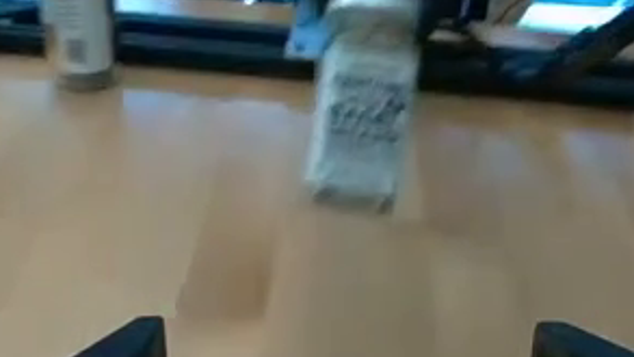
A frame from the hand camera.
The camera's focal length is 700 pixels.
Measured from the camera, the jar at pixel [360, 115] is 318 millimeters away.
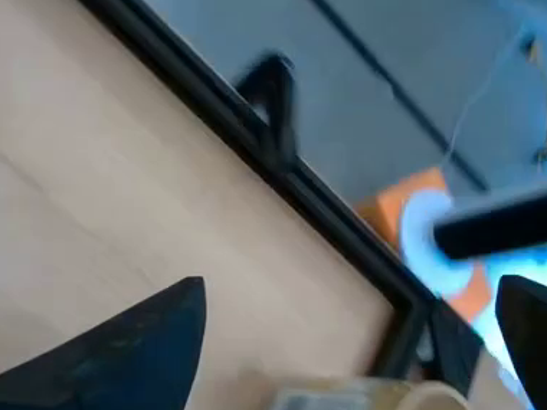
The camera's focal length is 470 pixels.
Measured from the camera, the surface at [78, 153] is 261 millimeters away.
